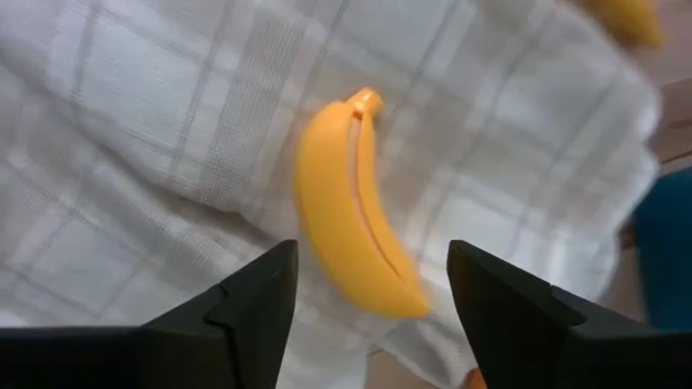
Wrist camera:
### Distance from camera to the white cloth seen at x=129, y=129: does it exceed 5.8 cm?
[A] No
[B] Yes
[B] Yes

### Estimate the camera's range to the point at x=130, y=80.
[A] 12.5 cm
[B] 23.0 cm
[A] 12.5 cm

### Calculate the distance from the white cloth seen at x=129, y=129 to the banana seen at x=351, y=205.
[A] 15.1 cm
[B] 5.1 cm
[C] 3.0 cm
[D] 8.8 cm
[D] 8.8 cm

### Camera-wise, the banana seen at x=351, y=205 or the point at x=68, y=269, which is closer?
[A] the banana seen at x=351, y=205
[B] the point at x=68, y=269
[A] the banana seen at x=351, y=205

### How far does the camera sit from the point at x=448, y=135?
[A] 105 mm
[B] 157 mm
[B] 157 mm

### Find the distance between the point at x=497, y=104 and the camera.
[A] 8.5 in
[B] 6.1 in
[B] 6.1 in

